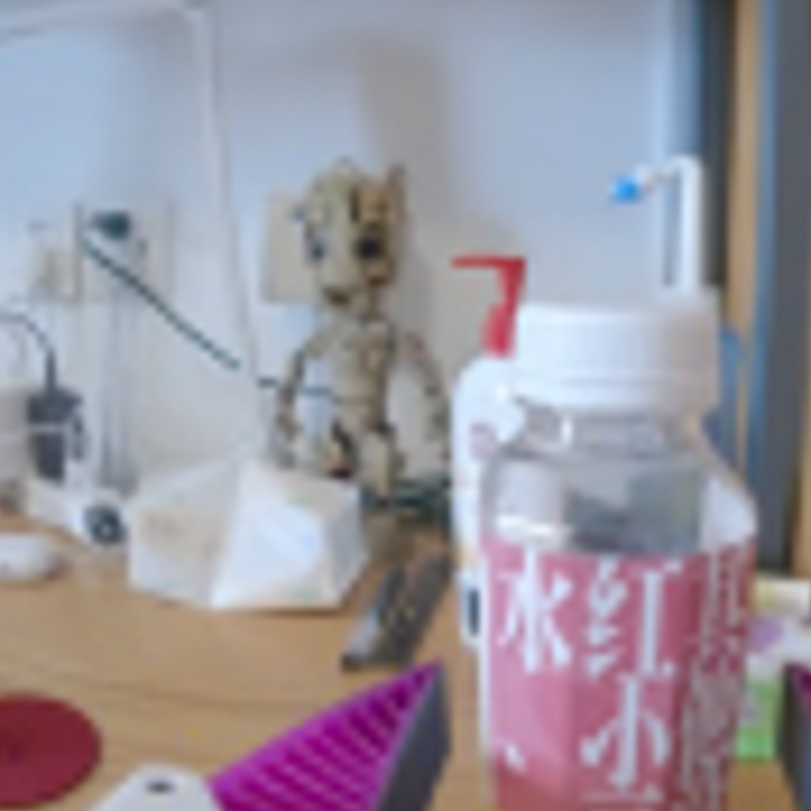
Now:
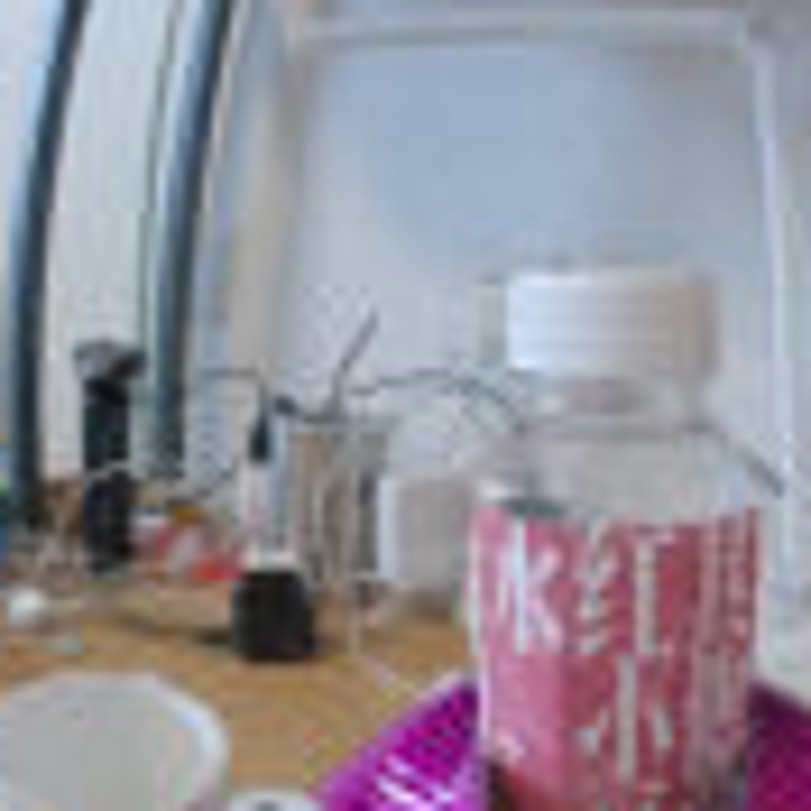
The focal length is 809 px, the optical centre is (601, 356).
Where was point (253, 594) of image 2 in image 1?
out of view
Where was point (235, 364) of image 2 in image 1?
out of view
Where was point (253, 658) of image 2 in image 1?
out of view
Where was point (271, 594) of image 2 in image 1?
out of view
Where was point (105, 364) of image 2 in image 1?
out of view
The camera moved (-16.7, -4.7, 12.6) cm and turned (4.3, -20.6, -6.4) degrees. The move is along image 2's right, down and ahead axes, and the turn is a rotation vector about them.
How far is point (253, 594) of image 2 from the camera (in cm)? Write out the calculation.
Same point in image 1: out of view, so can't triangulate
Depth by eye ≈ 39.1 cm
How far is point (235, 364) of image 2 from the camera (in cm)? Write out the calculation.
Same point in image 1: out of view, so can't triangulate
Depth by eye ≈ 62.9 cm
